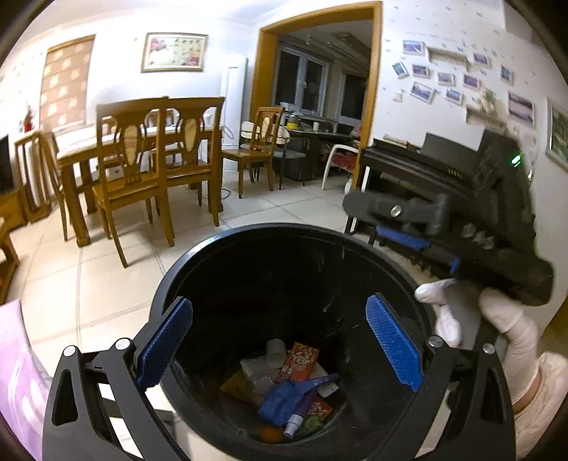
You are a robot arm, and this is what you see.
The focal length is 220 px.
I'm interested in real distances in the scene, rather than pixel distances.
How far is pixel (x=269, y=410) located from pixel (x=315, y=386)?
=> 8.9 cm
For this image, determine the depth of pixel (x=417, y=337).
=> 7.2 cm
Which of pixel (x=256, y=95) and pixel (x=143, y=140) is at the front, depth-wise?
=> Pixel (x=143, y=140)
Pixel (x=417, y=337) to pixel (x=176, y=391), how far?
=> 14.5 cm
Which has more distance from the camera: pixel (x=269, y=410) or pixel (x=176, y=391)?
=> Pixel (x=269, y=410)
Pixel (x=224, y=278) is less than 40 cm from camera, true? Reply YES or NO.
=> YES
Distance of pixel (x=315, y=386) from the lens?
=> 30.3 cm
